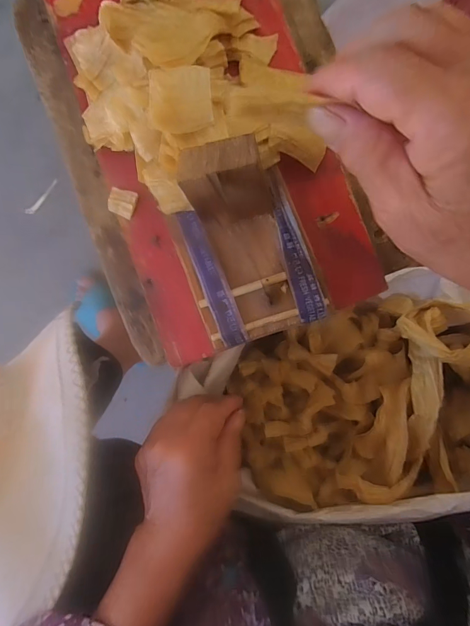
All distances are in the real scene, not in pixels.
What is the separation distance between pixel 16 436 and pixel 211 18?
1.157 ft

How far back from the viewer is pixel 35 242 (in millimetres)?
824

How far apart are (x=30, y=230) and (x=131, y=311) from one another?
0.661 m

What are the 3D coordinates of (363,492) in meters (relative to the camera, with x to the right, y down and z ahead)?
(0.118, 0.165, 0.338)

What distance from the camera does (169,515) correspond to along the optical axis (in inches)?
10.78

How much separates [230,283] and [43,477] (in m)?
0.220

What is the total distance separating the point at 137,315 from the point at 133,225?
2.76 inches

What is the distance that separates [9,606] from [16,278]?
707 millimetres

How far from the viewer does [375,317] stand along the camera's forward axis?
417mm

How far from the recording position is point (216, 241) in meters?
0.252

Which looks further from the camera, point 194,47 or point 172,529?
point 172,529

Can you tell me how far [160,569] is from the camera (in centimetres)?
26.5

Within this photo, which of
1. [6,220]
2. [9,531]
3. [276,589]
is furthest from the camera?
[6,220]

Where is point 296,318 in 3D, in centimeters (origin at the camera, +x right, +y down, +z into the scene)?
(4.2, 0.4, 25.0)

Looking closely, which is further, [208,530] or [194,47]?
[208,530]

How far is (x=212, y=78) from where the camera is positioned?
0.735 feet

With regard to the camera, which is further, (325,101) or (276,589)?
(276,589)

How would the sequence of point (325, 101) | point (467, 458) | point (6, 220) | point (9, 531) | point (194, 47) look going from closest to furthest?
point (325, 101), point (194, 47), point (9, 531), point (467, 458), point (6, 220)

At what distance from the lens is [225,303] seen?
0.822ft

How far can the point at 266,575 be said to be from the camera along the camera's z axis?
26.7cm

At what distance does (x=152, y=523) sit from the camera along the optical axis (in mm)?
280

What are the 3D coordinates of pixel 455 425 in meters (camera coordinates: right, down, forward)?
(0.233, 0.119, 0.390)

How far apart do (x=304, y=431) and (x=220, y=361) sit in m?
0.108
